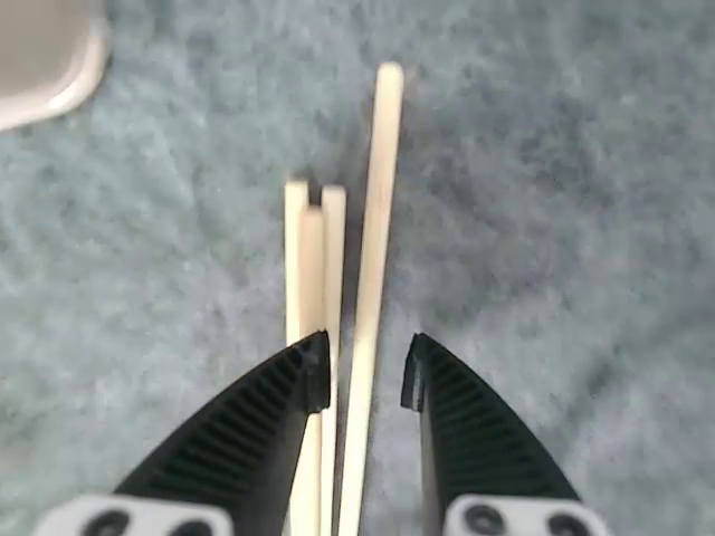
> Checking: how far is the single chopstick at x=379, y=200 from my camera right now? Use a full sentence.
Looking through the camera, the single chopstick at x=379, y=200 is about 5 inches away.
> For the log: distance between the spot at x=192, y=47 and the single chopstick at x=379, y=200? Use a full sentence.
The estimated distance from the single chopstick at x=379, y=200 to the spot at x=192, y=47 is 2 inches.
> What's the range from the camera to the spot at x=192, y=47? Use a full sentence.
In camera coordinates, the spot at x=192, y=47 has a depth of 4 inches.
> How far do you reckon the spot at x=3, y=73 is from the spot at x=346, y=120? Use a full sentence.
Measured point to point, the spot at x=3, y=73 and the spot at x=346, y=120 are 3 inches apart.
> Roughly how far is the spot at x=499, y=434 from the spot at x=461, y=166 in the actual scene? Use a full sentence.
The actual distance between the spot at x=499, y=434 and the spot at x=461, y=166 is close to 2 inches.
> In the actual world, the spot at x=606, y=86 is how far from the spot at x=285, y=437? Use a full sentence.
A string stretched from the spot at x=606, y=86 to the spot at x=285, y=437 would measure 4 inches.
